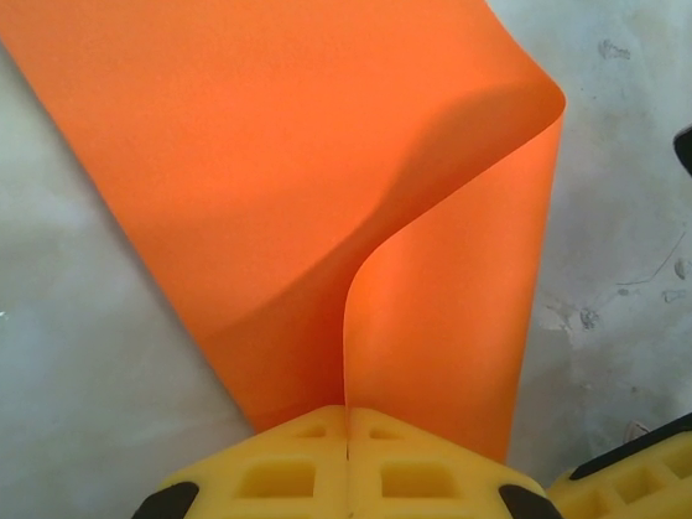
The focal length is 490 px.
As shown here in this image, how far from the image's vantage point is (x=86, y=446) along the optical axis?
0.262 ft

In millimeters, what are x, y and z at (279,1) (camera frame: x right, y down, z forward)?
(-13, -50, 93)

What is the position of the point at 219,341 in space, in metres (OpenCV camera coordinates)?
(-0.023, 0.015, 0.087)

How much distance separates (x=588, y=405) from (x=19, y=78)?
0.148m

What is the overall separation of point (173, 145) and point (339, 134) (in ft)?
0.106

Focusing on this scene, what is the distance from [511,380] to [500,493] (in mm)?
60

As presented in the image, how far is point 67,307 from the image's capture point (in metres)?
0.079

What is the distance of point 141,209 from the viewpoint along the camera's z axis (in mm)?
82

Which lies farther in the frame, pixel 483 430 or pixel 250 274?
pixel 483 430

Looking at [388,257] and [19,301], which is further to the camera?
[388,257]

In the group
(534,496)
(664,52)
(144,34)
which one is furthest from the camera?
(664,52)

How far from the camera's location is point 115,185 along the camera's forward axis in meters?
0.080

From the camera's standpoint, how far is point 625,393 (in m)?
0.140

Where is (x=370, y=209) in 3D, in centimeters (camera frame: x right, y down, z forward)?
(0.5, -1.0, 10.1)

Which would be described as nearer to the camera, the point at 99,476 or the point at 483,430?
the point at 99,476

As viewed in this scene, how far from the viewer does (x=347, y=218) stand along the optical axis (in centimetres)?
9.9

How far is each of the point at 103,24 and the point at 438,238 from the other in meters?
0.075

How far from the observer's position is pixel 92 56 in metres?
0.078

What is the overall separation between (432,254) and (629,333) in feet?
0.249

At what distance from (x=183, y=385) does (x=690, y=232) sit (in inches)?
6.28

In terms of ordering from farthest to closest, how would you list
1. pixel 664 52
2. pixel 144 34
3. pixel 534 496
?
pixel 664 52
pixel 144 34
pixel 534 496

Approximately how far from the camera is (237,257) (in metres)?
0.089

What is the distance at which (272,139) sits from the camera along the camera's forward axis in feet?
0.302
